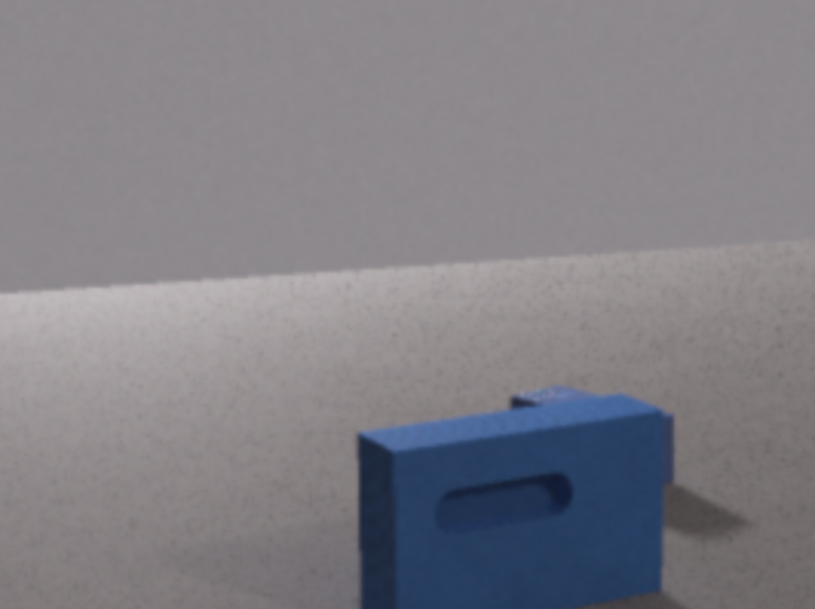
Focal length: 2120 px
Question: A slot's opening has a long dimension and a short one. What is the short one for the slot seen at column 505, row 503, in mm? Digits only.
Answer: 19

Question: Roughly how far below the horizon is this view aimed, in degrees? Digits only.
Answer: 12

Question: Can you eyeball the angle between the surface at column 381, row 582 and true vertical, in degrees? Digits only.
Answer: 0

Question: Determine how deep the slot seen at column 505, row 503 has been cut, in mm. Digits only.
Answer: 12

